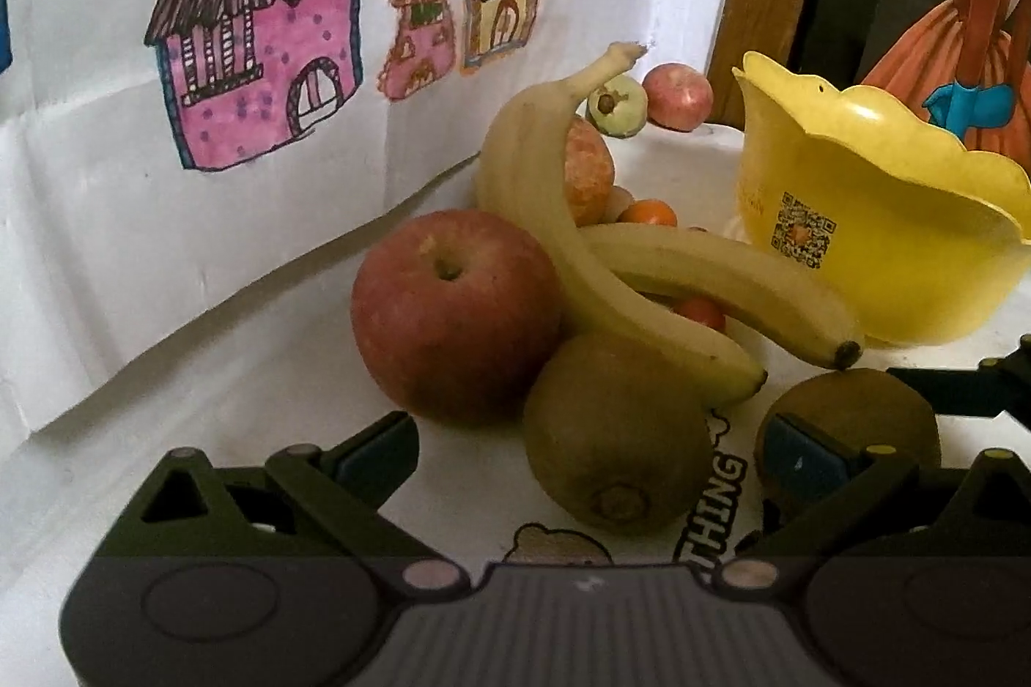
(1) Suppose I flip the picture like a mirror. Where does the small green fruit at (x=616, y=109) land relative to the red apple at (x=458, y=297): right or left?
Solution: left
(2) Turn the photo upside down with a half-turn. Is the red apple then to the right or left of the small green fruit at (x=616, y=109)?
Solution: right
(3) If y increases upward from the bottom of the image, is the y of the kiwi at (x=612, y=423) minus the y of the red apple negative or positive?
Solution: negative
